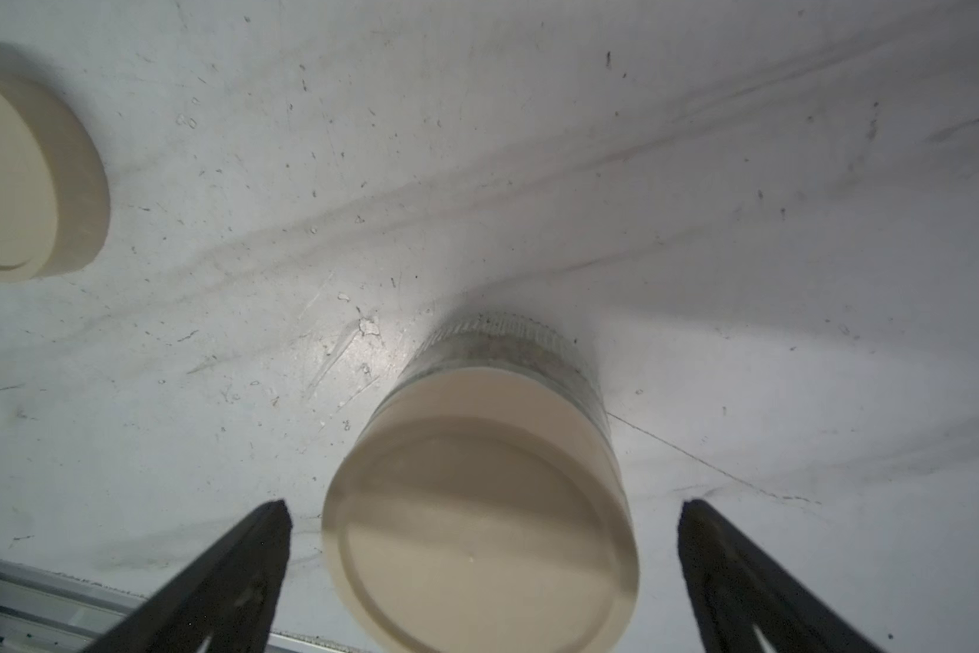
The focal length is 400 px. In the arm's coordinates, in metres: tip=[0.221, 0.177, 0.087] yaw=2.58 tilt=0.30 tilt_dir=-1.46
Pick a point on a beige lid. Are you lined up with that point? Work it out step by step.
Beige lid: at (20, 190)
Spot straight below the gripper: (483, 525)
Offset right in the image ~ -0.196 m
Offset up in the image ~ 0.073 m
Image right, in the arm's axes = (cos(yaw), sin(yaw)) = (cos(2.58), sin(2.58)) = (-0.846, 0.533)
Image up, in the arm's axes = (-sin(yaw), cos(yaw)) = (-0.533, -0.846)
Move = offset right * image right + offset up * image up = -0.196 * (-0.846, 0.533) + 0.073 * (-0.533, -0.846) = (0.127, -0.166) m
Target = tip + move = (0.221, 0.177) + (0.127, -0.166) = (0.348, 0.011) m
Length of the move = sqrt(0.127**2 + (-0.166)**2) = 0.209 m
Lined up (within 0.02 m)? 0.209 >= 0.02, so no
